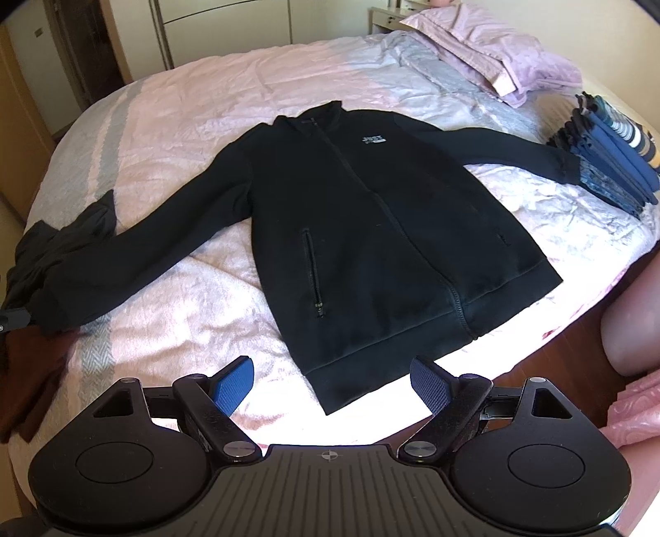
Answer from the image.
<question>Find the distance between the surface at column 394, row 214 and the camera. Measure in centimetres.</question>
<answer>45.7 cm.</answer>
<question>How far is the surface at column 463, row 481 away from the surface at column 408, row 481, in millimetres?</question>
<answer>11 mm.</answer>
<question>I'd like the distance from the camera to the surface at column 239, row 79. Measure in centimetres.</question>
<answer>76.1 cm.</answer>
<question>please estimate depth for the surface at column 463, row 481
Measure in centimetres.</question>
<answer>4.6 cm.</answer>
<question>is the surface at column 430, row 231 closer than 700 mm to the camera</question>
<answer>Yes.</answer>
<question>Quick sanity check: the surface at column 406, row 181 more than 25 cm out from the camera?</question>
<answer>Yes.</answer>
